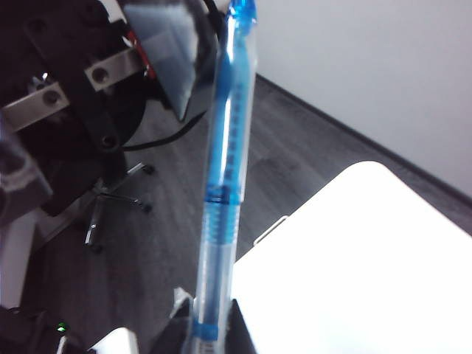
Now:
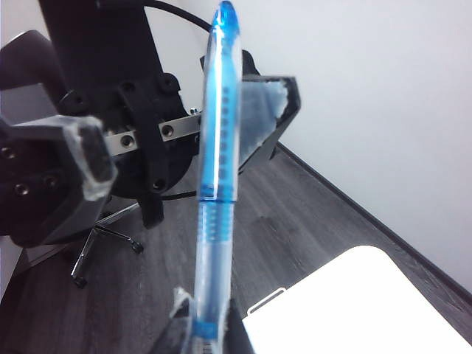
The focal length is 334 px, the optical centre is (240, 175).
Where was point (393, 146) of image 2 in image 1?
[385, 60]
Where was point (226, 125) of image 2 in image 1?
moved
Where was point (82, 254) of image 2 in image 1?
[93, 223]
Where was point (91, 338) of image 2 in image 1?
[117, 296]
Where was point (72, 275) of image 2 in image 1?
[87, 243]
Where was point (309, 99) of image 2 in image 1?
[293, 26]
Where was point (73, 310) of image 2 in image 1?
[95, 274]
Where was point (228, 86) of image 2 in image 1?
moved
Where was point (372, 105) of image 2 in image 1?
[359, 19]
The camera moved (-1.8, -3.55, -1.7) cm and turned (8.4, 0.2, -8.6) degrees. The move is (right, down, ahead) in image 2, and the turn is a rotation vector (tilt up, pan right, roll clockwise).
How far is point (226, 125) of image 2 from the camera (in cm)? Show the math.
In image 1: it moved, so can't triangulate
Depth by eye ~ 10.2 cm
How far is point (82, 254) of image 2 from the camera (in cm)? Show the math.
In image 1: (93, 223)
Lens distortion: small
Without the rotation = (93, 223) rotated by (-8.4, -0.2, 8.6) degrees = (78, 251)
Shift in x = 78 - 82 = -4 px, too small to triangulate
Depth by eye ~ 242.5 cm
